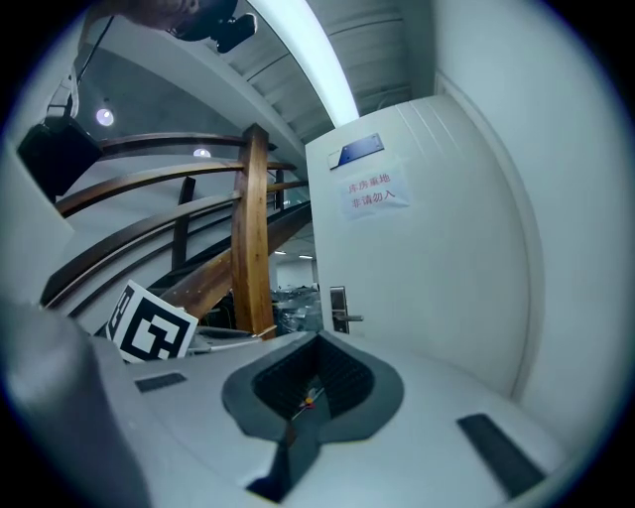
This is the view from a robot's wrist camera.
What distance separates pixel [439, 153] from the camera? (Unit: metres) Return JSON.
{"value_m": 0.436}
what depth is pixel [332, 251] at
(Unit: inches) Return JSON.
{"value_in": 25.8}
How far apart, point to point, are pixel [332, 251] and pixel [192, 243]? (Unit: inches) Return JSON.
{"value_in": 71.0}
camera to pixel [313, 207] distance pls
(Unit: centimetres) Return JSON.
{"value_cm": 73.0}
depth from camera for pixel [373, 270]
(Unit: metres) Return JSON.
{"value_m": 0.560}
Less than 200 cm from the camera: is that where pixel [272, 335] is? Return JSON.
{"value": true}
